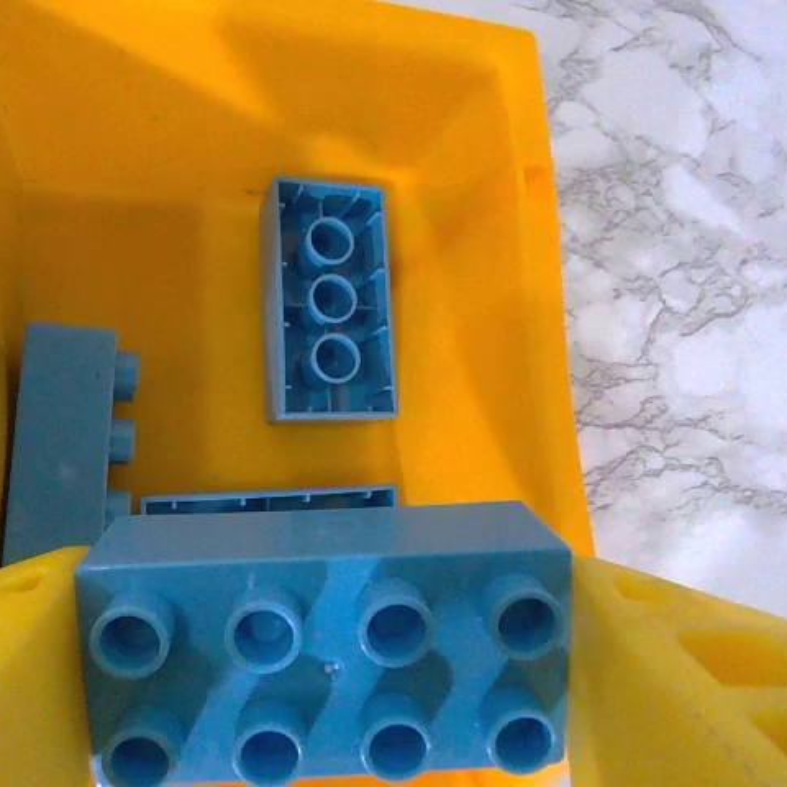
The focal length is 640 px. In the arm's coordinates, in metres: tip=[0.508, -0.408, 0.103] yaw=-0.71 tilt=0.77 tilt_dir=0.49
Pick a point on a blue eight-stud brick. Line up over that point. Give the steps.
Blue eight-stud brick: at (325, 641)
Spot straight below the gripper: (328, 590)
Error right in the picture ≈ -0.005 m
Error up in the picture ≈ -0.005 m
Picture right, in the arm's axes = (cos(yaw), sin(yaw)) = (cos(-0.71), sin(-0.71)) = (0.758, -0.652)
Picture up, in the arm's axes = (-sin(yaw), cos(yaw)) = (0.652, 0.758)
Move = error right · picture right + error up · picture up = -0.005 · (0.758, -0.652) + (-0.005) · (0.652, 0.758) = (-0.007, -0.001) m
New position = tip + move = (0.508, -0.408) + (-0.007, -0.001) = (0.501, -0.409) m
Length of the move = √((-0.007)² + (-0.001)²) = 0.007 m
Lined up to begin with (within 0.02 m)? 0.007 < 0.02, so yes
